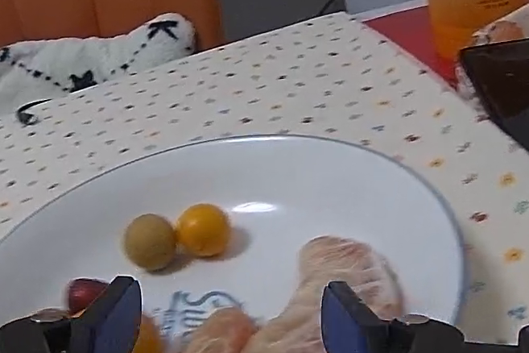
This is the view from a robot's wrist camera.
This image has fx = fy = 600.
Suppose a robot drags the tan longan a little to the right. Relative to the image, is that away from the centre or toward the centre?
Toward the centre
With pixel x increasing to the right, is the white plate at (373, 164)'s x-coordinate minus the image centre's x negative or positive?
Positive
